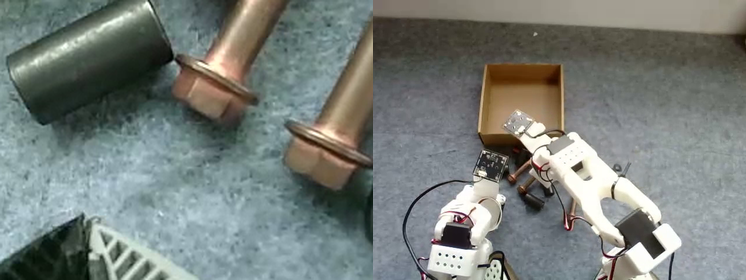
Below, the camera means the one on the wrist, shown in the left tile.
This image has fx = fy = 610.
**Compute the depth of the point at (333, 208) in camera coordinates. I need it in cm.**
Roughly 13.9 centimetres from the viewpoint.

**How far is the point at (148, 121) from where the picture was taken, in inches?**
5.6 inches from the camera.

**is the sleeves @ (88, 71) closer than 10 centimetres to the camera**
no

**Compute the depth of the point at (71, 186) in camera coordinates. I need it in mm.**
The camera is 140 millimetres from the point at (71, 186).

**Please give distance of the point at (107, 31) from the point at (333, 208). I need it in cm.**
My estimate is 6.3 centimetres.

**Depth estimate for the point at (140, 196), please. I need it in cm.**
It's 14.0 centimetres away.

